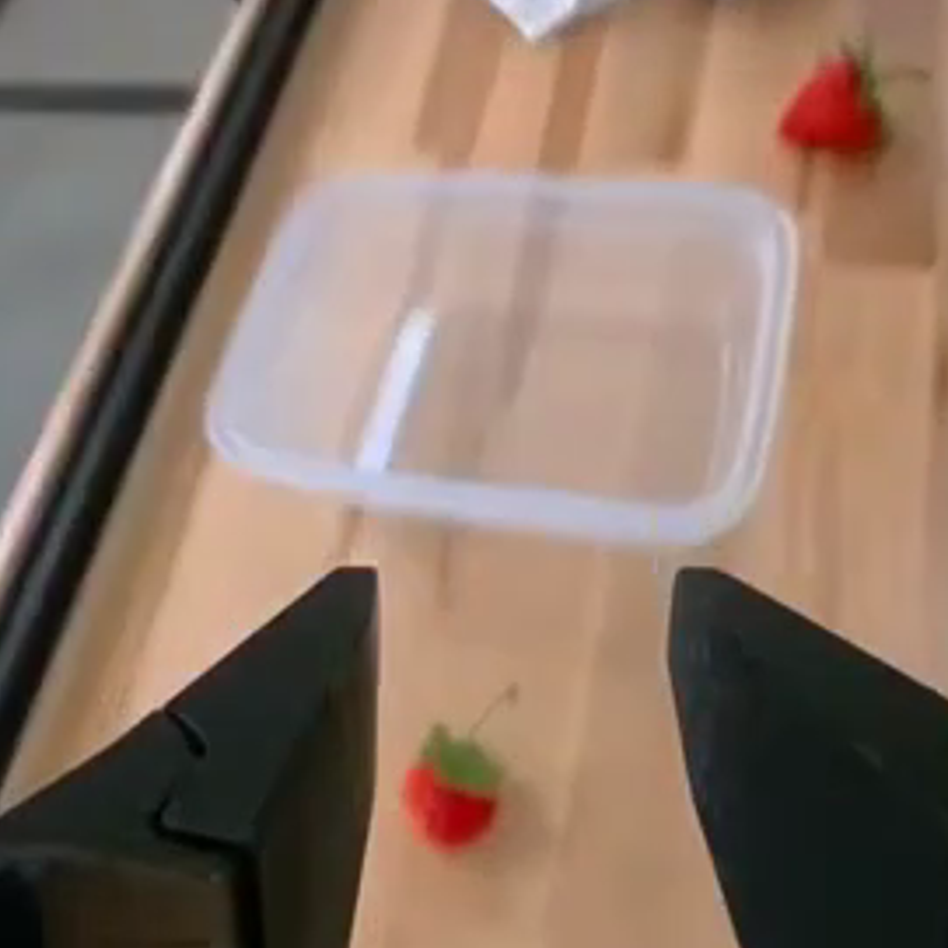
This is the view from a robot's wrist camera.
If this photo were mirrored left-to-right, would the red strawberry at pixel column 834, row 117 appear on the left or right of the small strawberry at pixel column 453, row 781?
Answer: left
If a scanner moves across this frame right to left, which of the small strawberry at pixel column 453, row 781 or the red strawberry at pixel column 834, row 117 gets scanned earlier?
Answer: the red strawberry
